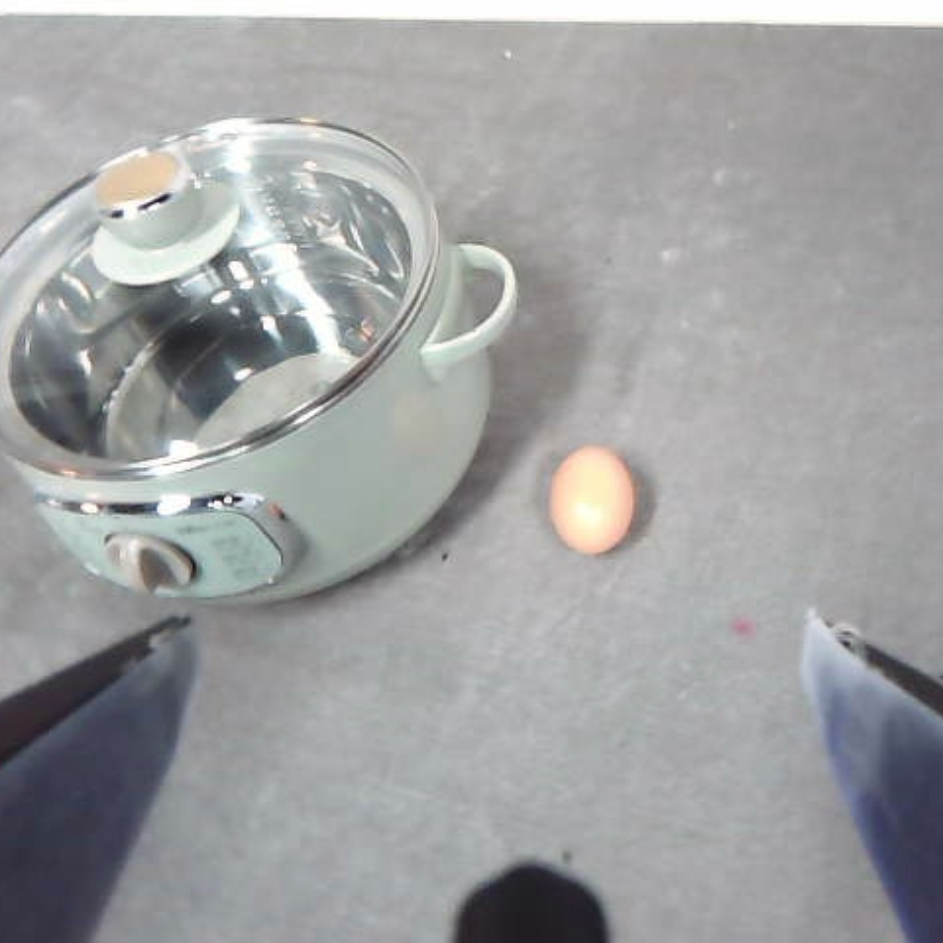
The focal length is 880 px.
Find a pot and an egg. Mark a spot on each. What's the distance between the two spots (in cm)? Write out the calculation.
Pot: at (230, 354), depth ≈ 52.0 cm
Egg: at (594, 499), depth ≈ 43.5 cm
Difference across the image ≈ 22.2 cm
Depth difference = 52.0 - 43.5 = 8.5 cm
Straight-line distance = √(difference across the image² + depth difference²) = √(22.2² + 8.5²) = 23.8 cm
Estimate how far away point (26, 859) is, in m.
0.09
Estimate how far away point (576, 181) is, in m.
0.63
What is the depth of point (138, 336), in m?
0.48
